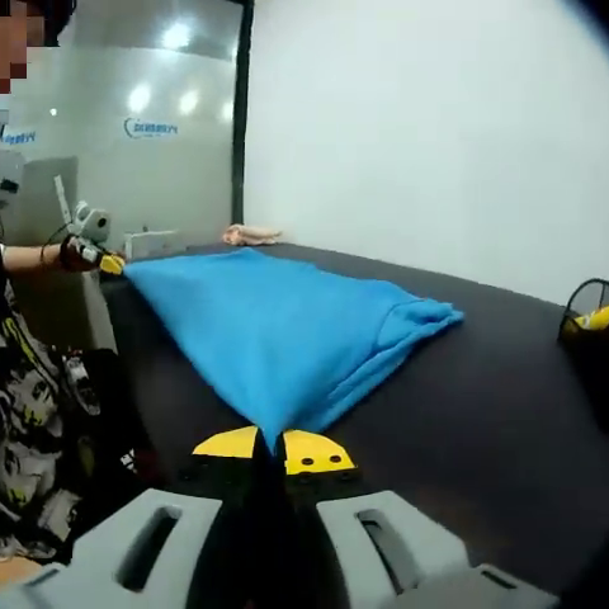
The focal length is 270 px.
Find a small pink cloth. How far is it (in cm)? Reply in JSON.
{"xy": [237, 235], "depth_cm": 90.7}
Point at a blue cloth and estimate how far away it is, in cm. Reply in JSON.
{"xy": [259, 341], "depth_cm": 20.4}
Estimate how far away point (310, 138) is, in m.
0.838
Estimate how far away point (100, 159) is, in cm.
81.7
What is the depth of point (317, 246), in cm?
93.1
